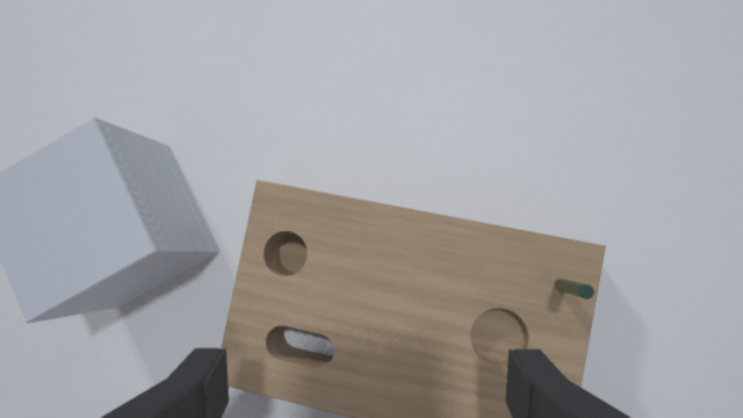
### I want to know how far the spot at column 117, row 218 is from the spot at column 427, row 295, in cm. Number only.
12.8

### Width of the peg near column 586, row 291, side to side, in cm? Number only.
0.5

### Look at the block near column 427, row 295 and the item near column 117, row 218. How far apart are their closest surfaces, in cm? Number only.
2.1

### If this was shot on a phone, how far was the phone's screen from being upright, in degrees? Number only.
81

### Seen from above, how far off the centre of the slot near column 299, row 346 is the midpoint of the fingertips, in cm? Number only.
3.8

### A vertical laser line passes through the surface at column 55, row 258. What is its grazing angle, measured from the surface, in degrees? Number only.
90

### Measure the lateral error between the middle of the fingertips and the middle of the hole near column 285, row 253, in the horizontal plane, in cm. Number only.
5.8

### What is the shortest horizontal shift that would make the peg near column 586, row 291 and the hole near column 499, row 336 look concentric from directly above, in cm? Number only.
3.3

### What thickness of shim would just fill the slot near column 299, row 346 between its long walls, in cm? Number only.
1.4

